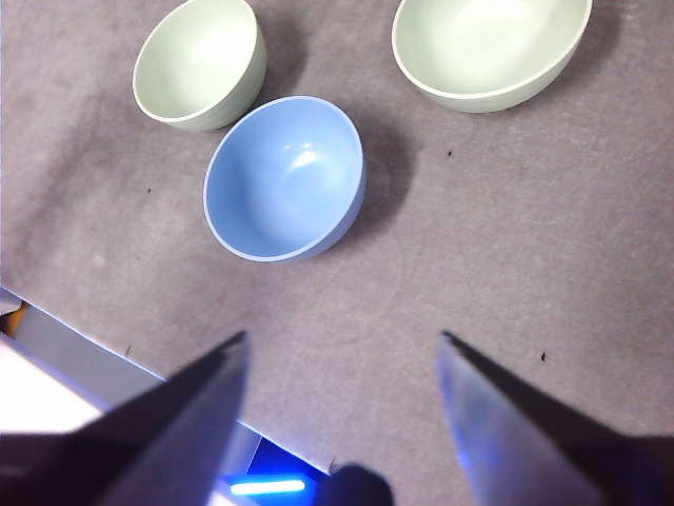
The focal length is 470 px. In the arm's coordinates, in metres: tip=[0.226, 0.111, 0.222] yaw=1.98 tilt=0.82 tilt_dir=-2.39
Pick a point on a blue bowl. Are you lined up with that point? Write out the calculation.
Blue bowl: at (285, 179)
Spot straight below the gripper: (448, 404)
Gap right in the image ≈ -0.126 m
Gap up in the image ≈ 0.191 m
Image right, in the arm's axes = (cos(yaw), sin(yaw)) = (cos(1.98), sin(1.98)) = (-0.398, 0.917)
Image up, in the arm's axes = (-sin(yaw), cos(yaw)) = (-0.917, -0.398)
Move = gap right * image right + gap up * image up = -0.126 * (-0.398, 0.917) + 0.191 * (-0.917, -0.398) = (-0.125, -0.192) m
Target = tip + move = (0.226, 0.111) + (-0.125, -0.192) = (0.101, -0.081) m
Distance to move = sqrt((-0.125)^2 + (-0.192)^2) = 0.229 m
Lined up (within 0.02 m)? 0.229 >= 0.02, so no
